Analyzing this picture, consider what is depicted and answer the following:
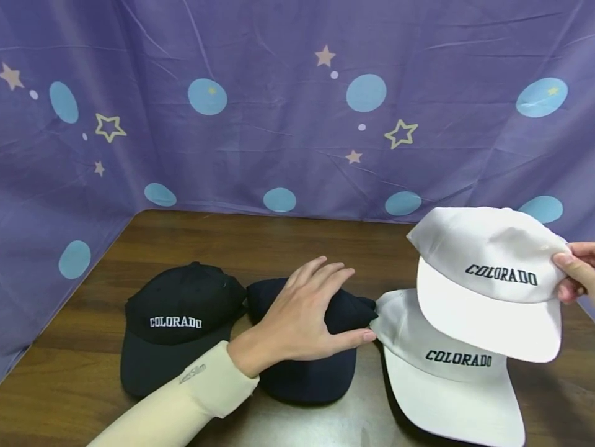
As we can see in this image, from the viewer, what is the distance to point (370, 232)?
2.570 ft

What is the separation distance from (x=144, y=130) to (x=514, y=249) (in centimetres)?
69.3

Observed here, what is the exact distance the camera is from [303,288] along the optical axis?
0.385 meters

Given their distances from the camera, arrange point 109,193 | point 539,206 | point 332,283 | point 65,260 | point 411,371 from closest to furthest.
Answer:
1. point 332,283
2. point 411,371
3. point 65,260
4. point 109,193
5. point 539,206

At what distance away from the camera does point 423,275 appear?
1.468 ft

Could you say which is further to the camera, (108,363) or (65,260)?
(65,260)

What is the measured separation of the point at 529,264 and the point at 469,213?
0.101 m

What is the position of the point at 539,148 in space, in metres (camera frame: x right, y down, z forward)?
(0.473, -0.163, 0.614)

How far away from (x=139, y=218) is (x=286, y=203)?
39.3 centimetres

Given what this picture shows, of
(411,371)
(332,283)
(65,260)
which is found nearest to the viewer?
(332,283)

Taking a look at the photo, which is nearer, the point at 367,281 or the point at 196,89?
the point at 196,89

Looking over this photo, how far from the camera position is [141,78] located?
1.748ft

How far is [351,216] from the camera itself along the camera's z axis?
0.794 m

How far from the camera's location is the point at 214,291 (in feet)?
1.509

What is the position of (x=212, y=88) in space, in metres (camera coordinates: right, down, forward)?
(-0.157, -0.275, 0.534)

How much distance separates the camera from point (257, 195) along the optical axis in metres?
0.745

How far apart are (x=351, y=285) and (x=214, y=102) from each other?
47.9 cm

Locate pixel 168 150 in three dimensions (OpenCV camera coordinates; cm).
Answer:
(-29.1, -18.3, 64.6)

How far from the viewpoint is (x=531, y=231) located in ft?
1.288

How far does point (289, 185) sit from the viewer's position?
72.2cm

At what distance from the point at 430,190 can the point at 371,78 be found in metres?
0.333

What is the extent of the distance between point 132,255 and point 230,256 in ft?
0.711

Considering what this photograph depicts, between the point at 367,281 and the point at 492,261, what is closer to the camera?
the point at 492,261
